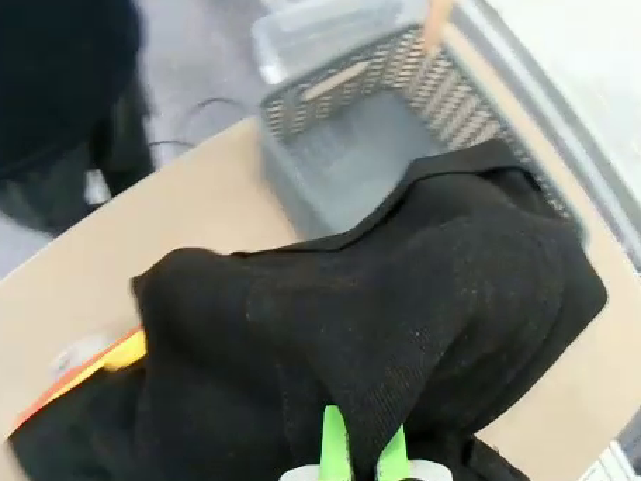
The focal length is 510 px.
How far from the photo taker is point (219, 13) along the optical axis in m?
1.662

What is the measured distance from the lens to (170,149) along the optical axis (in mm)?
1503

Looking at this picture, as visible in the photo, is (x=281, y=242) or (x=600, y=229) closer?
(x=281, y=242)

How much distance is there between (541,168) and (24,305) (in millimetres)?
563

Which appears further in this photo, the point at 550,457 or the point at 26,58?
the point at 550,457

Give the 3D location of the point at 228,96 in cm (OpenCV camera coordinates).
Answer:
(-29.8, -46.2, 157.4)

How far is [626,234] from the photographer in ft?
5.473

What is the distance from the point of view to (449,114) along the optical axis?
22.05 inches

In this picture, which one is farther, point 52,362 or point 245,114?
point 245,114

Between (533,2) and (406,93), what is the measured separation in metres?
1.369

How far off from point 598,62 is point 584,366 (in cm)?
136.5

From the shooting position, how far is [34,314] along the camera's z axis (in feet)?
1.586

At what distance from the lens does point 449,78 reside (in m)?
0.524

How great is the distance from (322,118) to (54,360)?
15.87 inches

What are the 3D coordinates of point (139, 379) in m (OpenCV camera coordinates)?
(-0.148, 0.110, 0.386)

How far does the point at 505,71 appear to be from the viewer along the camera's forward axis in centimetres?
177.8

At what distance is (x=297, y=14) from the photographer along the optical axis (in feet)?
5.014

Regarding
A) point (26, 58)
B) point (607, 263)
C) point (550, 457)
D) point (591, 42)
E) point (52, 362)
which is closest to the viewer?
point (26, 58)

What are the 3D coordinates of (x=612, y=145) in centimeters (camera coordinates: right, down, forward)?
(105.9, -36.7, 163.2)

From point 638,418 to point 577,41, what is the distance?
1.371m

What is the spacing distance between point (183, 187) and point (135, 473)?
305mm

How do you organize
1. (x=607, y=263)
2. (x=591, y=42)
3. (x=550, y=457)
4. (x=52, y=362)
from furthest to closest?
(x=591, y=42) → (x=607, y=263) → (x=550, y=457) → (x=52, y=362)

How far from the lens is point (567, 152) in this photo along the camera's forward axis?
5.632 feet
